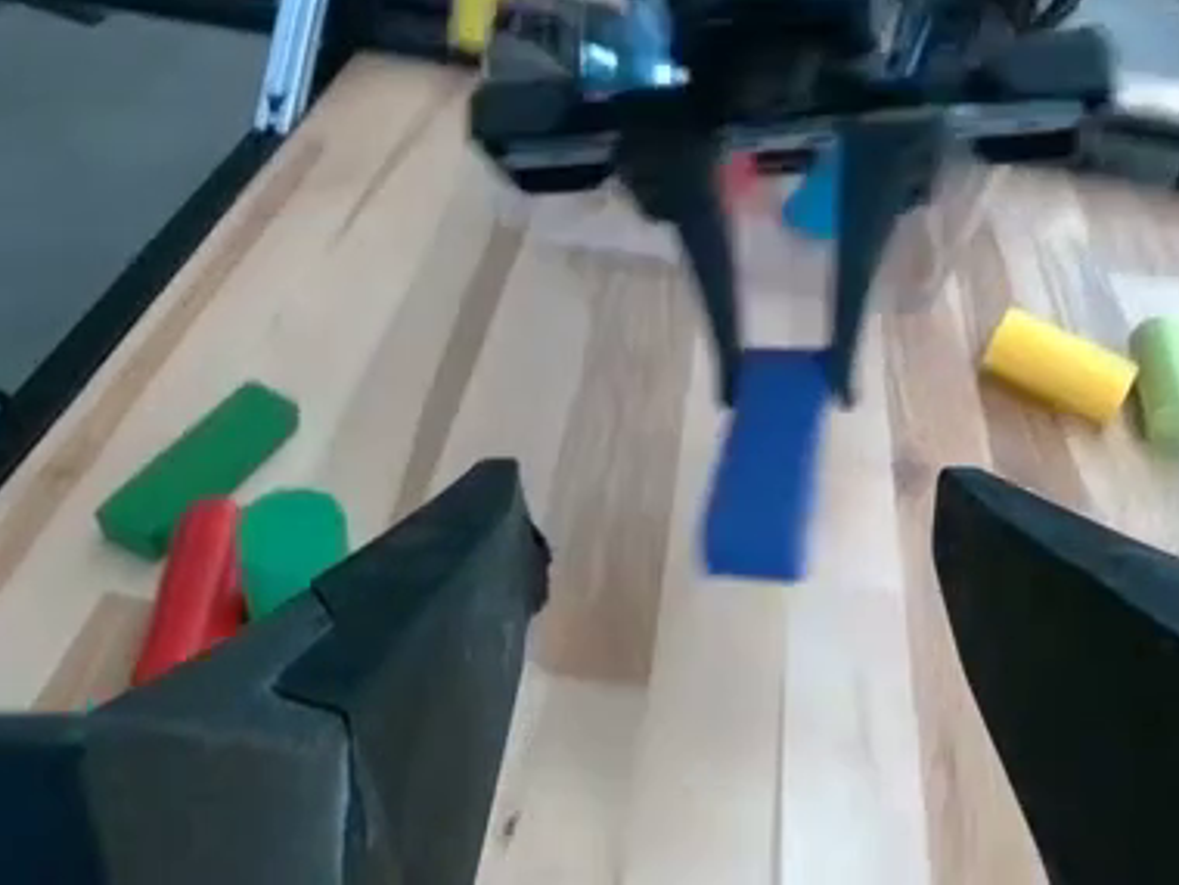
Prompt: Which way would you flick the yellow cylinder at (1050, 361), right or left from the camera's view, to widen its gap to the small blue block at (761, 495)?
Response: right

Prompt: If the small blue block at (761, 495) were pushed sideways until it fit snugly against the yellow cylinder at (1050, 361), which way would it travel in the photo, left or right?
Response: right

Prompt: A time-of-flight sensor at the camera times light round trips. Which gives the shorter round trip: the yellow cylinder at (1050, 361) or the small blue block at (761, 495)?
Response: the small blue block

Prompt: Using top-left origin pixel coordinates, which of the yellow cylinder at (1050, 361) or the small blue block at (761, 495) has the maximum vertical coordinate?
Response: the small blue block

